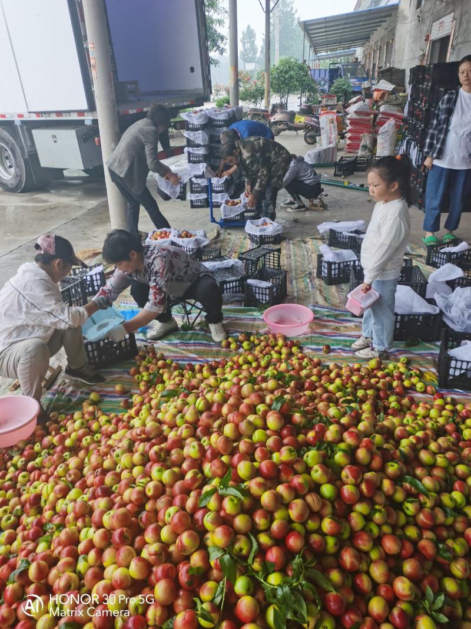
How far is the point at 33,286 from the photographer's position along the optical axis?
2.94 metres

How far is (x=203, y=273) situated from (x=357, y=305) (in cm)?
145

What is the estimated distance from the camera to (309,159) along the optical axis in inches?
461

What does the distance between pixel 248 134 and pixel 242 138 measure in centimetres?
15

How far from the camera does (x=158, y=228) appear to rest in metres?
6.43

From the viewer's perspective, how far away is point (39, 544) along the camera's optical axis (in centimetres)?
187

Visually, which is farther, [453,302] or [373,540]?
[453,302]

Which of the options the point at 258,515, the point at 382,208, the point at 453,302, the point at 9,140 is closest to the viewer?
the point at 258,515

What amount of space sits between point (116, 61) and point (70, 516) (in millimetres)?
8718

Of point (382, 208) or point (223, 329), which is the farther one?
point (223, 329)

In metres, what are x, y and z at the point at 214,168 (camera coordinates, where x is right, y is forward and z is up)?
(-0.35, 7.30, 2.46)

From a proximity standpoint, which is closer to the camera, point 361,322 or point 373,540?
point 373,540

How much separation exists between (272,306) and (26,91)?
7.23m

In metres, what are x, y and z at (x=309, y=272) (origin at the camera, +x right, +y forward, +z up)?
(0.94, 5.44, 0.53)

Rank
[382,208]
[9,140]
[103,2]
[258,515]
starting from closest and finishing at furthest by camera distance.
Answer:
1. [258,515]
2. [382,208]
3. [103,2]
4. [9,140]

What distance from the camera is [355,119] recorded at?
12086 mm

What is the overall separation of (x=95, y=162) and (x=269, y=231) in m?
4.60

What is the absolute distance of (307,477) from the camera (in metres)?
1.67

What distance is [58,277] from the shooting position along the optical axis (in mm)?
3129

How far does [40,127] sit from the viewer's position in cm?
888

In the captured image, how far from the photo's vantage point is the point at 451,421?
261 cm

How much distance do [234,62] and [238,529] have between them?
16.6 metres

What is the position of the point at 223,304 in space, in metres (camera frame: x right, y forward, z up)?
(-0.13, 4.73, 0.11)
